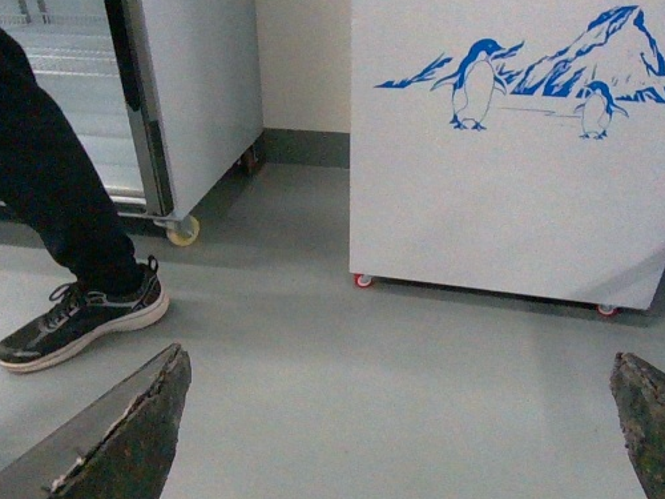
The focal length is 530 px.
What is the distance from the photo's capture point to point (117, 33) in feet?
2.843

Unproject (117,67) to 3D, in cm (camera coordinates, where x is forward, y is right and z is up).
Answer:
(89.3, -35.6, 30.2)

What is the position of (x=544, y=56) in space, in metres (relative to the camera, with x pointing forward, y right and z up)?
(0.718, 0.291, 0.265)

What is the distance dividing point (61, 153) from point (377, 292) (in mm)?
572

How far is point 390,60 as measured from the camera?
782 mm

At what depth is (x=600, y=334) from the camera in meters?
0.905

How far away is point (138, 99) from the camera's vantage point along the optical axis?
910mm

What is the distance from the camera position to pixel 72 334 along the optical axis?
2.948 ft

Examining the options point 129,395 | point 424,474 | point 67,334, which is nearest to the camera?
point 129,395

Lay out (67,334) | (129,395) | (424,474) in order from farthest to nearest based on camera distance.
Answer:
(67,334) > (424,474) > (129,395)

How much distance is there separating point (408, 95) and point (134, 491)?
780 mm

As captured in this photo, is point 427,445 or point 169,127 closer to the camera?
point 427,445

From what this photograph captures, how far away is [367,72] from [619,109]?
36.2 centimetres

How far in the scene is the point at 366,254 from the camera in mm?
961

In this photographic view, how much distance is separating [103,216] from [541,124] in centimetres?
68.6

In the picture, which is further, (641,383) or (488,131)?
(488,131)

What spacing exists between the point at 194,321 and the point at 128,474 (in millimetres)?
892

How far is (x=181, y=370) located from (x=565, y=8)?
75.4 cm

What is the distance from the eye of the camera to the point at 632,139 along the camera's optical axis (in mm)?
742

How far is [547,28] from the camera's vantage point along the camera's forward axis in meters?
0.700

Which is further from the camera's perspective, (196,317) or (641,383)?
(196,317)

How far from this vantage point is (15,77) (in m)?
0.746

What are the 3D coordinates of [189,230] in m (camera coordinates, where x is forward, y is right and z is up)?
(1.130, -0.300, 0.039)
